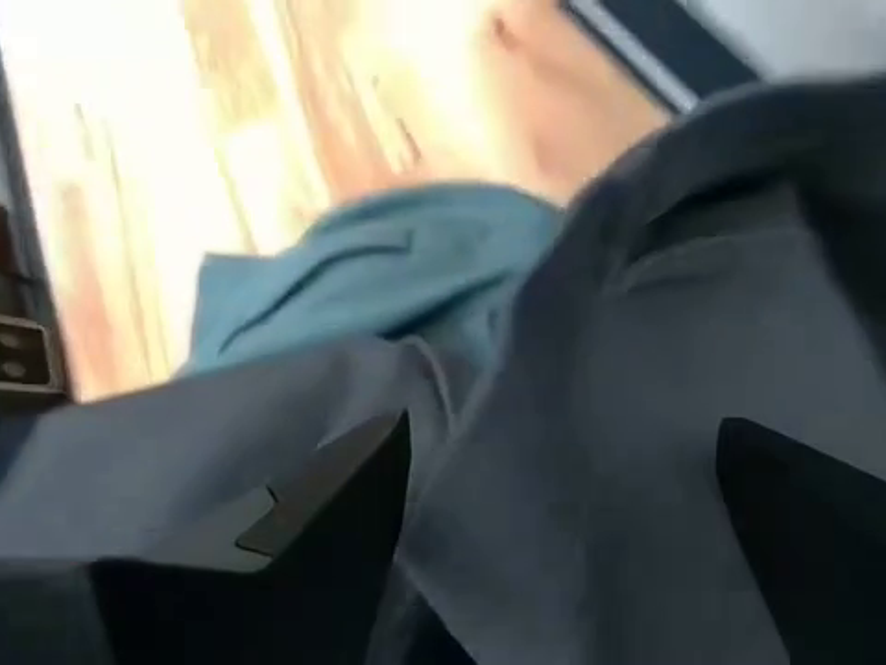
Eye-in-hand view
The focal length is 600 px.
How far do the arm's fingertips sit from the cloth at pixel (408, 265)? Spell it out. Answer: Twelve centimetres
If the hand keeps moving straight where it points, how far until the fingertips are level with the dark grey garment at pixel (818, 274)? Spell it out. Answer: Four centimetres
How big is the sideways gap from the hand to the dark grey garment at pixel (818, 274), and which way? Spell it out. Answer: Six centimetres to the right
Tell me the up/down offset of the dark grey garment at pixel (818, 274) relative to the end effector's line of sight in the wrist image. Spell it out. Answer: Two centimetres up
